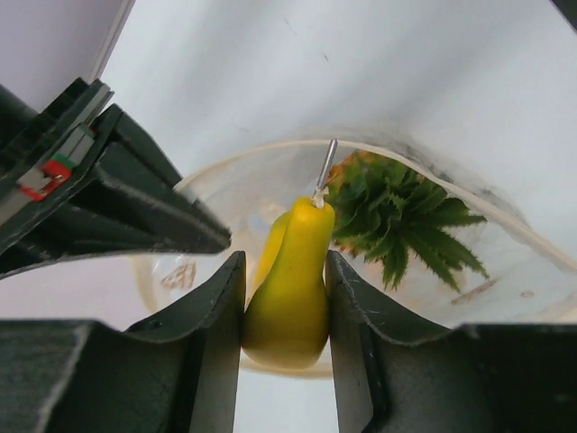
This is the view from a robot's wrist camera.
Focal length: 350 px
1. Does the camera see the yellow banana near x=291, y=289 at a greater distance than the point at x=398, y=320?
yes
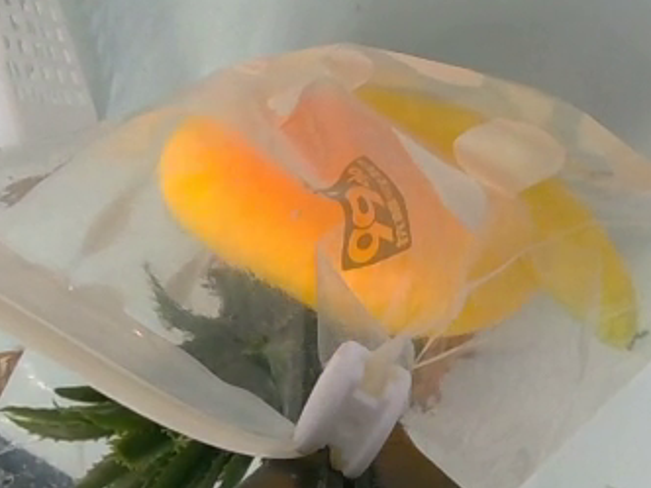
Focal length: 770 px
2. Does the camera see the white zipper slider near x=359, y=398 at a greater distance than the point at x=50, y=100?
no
